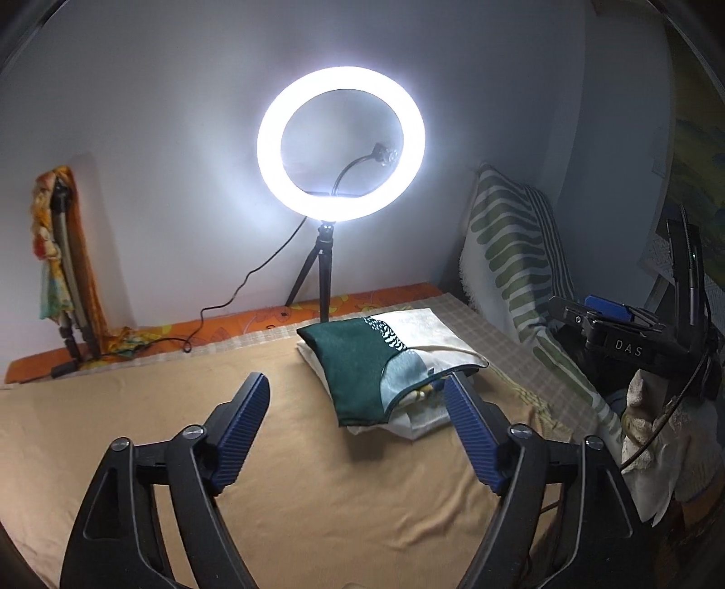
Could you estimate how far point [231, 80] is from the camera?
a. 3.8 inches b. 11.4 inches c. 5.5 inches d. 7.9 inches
b. 11.4 inches

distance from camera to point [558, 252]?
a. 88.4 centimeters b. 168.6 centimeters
a. 88.4 centimeters

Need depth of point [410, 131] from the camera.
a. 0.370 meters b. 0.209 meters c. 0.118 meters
a. 0.370 meters

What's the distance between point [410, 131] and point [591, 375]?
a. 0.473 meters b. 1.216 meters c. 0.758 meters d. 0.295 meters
c. 0.758 meters

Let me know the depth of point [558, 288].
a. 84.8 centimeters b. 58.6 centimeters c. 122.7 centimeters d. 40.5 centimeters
a. 84.8 centimeters

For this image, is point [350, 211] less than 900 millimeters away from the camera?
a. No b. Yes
b. Yes

